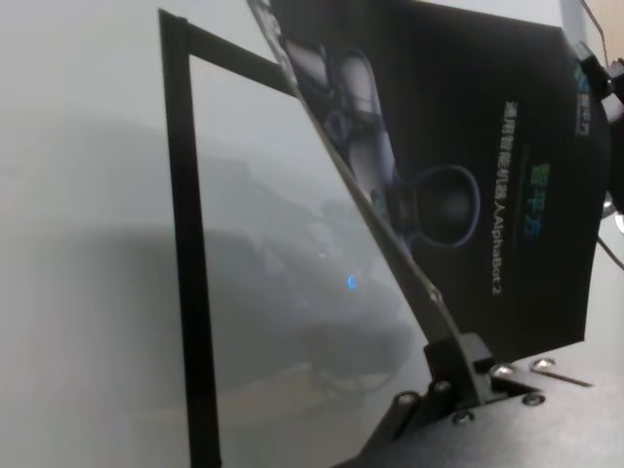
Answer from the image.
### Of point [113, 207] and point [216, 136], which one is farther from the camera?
That's point [216, 136].

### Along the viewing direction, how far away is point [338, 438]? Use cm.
Around 33.3 cm.

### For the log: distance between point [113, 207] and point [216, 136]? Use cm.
Estimated: 6.8 cm.

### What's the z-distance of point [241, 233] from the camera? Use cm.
It's 29.4 cm away.

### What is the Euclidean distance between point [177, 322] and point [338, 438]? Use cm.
approx 12.7 cm

